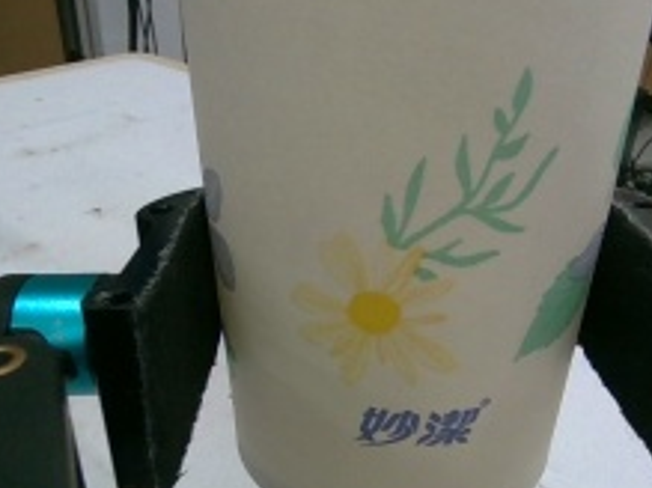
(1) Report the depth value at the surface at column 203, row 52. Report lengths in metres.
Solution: 0.08 m
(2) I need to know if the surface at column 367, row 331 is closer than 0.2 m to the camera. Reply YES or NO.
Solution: YES
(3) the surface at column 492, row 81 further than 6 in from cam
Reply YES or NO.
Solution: NO
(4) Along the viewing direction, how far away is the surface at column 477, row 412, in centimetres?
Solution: 9 cm
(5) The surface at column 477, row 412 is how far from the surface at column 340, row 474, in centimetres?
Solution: 2 cm
